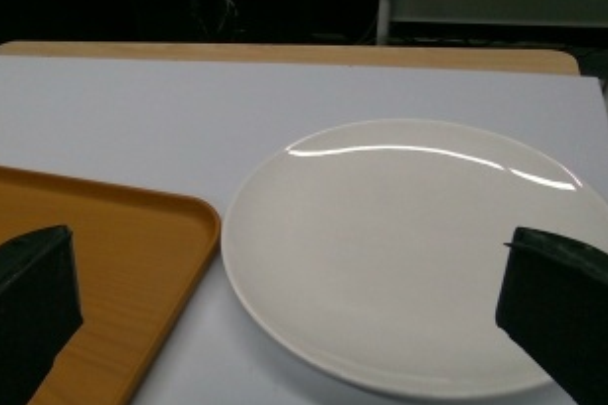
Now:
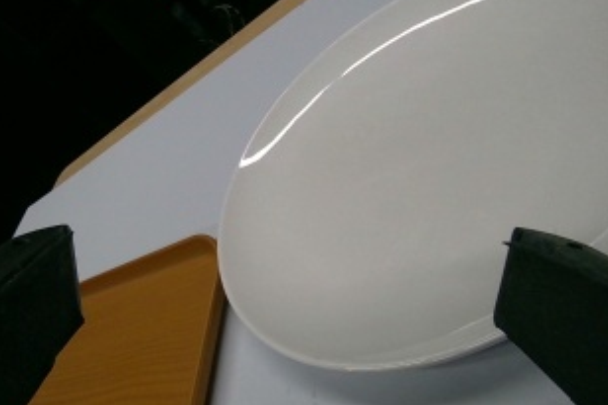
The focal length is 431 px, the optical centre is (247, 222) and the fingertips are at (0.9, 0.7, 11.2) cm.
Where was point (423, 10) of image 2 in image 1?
[456, 145]
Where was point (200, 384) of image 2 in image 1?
[165, 328]
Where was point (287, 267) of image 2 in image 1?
[286, 267]
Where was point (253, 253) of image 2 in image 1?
[257, 240]
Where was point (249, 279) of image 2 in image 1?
[249, 263]
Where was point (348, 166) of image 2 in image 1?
[367, 215]
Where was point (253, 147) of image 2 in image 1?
[301, 145]
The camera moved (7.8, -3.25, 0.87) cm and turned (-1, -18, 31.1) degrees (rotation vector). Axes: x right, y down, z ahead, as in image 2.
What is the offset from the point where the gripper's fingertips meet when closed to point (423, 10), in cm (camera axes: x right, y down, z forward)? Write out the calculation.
Match in image 1: (456, 145)
Lens distortion: small
Corrected for the turn = (456, 145) rotated by (1, 18, -31.1) degrees = (558, -39)
Shift in x = 558 - 423 = 135 px
Pixels from centre = 558 - 247 = 311 px
Depth = (focal length * move right - pixels from centre * move ahead) / shift = (431 * 7.8 - 311 * 0.87) / 135 = (3361.8 - 270.57) / 135 = 3091.23 / 135 = 22.9 cm
Right of the camera = (x - centre x) * depth / focal length = (423 - 247) * 22.9 / 431 = 9.4 cm
Down from the camera = (y - centre y) * depth / focal length = (10 - 222) * 22.9 / 431 = -11.3 cm
Offset = (right, down, depth) - fingertips = (9.4, -11.3, 22.9) - (0.9, 0.7, 11.2) = (8.5, -12.0, 11.7) cm
Between the fingers? no
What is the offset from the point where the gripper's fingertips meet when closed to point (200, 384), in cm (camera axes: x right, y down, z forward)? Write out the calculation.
Match in image 1: (165, 328)
Lens distortion: small
Corrected for the turn = (165, 328) rotated by (1, 18, -31.1) degrees = (360, 312)
Shift in x = 360 - 200 = 160 px
Pixels from centre = 360 - 247 = 113 px
Depth = (focal length * move right - pixels from centre * move ahead) / shift = (431 * 7.8 - 113 * 0.87) / 160 = (3361.8 - 98.31) / 160 = 3263.49 / 160 = 20.4 cm
Right of the camera = (x - centre x) * depth / focal length = (200 - 247) * 20.4 / 431 = -2.2 cm
Down from the camera = (y - centre y) * depth / focal length = (384 - 222) * 20.4 / 431 = 7.7 cm
Offset = (right, down, depth) - fingertips = (-2.2, 7.7, 20.4) - (0.9, 0.7, 11.2) = (-3.1, 7.0, 9.2) cm
Between the fingers? no
